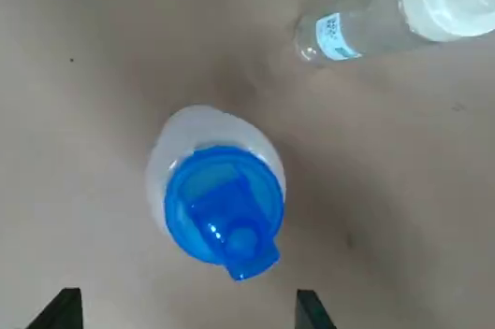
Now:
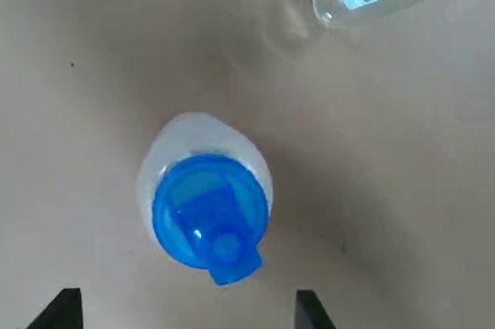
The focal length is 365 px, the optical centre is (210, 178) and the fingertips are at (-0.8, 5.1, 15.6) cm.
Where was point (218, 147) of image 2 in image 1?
[229, 139]
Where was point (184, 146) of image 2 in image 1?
[194, 137]
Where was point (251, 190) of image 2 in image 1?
[266, 181]
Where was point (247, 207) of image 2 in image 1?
[263, 200]
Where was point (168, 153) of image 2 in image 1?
[178, 146]
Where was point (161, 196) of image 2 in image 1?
[173, 190]
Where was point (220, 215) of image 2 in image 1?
[235, 208]
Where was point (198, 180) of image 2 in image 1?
[211, 173]
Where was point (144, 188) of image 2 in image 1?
[154, 183]
